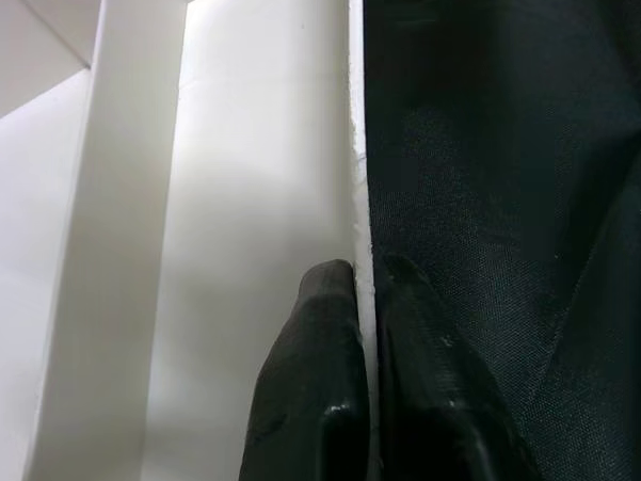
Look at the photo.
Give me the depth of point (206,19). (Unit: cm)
Approximately 21.0 centimetres.

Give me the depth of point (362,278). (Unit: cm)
Approximately 7.8 centimetres.

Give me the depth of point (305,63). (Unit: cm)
Approximately 18.5 centimetres.

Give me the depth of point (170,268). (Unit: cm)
Approximately 16.8 centimetres.

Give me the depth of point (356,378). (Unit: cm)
Approximately 6.0 centimetres.

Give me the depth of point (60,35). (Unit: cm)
Approximately 20.3 centimetres.

